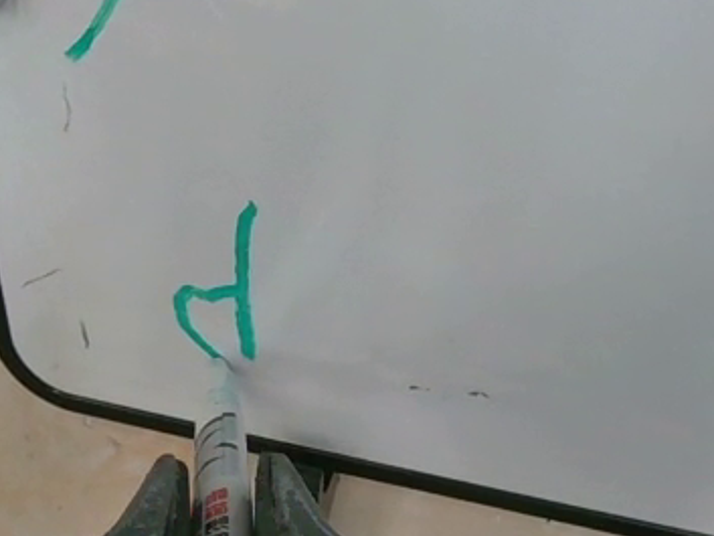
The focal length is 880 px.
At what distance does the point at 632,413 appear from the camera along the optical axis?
19.0 centimetres

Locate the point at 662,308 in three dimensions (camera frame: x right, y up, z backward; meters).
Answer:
(0.058, -0.008, -0.176)

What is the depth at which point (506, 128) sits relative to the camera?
0.163 m

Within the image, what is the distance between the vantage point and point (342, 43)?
161 millimetres

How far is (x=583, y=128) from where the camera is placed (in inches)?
6.32

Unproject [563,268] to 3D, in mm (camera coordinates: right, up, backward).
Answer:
(39, 0, -176)

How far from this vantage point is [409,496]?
23.2 centimetres

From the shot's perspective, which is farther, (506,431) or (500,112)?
(506,431)

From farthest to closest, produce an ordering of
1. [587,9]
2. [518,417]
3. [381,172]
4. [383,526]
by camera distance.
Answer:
[383,526] > [518,417] > [381,172] > [587,9]

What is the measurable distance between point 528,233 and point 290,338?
5.8 cm

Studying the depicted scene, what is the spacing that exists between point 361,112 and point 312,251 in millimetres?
33

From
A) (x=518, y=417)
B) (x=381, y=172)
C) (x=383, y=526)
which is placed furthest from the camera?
(x=383, y=526)

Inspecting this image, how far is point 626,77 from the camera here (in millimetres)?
155

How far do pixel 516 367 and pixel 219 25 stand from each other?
9.2 centimetres

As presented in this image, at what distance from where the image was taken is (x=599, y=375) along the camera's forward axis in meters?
0.187

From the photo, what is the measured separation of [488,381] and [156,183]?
0.083 m

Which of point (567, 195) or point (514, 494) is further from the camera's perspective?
point (514, 494)

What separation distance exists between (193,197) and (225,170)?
0.034 feet

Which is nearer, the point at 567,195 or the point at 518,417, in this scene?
the point at 567,195

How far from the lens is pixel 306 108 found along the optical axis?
168 millimetres

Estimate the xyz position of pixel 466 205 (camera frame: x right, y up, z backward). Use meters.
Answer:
(0.020, 0.012, -0.173)

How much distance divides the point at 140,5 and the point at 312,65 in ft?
0.111

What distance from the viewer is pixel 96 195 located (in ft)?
0.616
